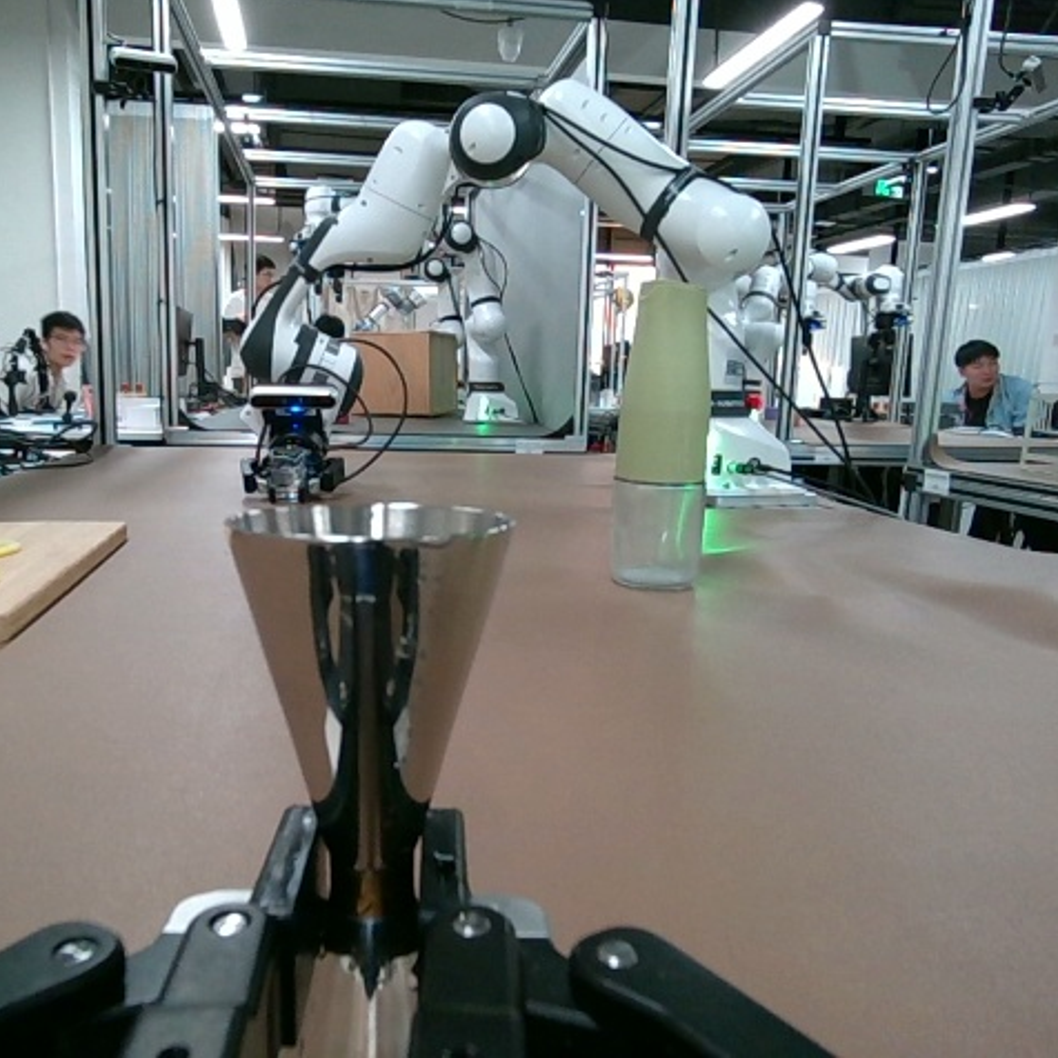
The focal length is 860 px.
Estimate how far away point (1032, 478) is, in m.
1.629
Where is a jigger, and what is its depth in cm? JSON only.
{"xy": [370, 596], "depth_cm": 12.0}
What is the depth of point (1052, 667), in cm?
49.6
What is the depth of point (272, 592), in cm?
12.5
